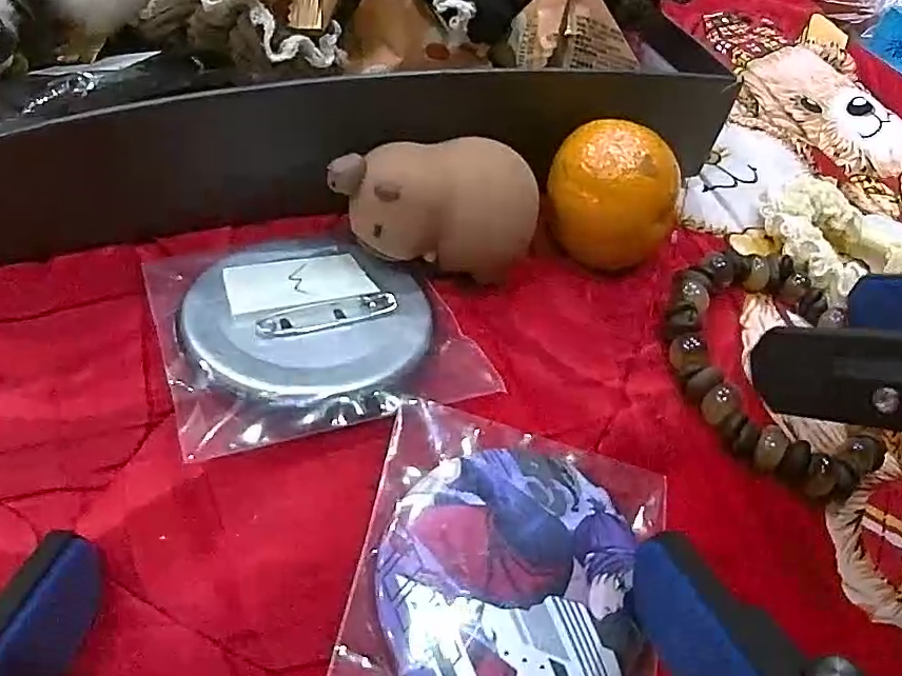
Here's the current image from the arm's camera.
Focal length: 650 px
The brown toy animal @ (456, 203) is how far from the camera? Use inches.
Looks like 5.4 inches.
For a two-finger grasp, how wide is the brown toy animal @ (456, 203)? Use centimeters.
2.8 centimeters, roughly.
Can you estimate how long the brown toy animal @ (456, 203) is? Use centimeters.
around 4.8 centimeters
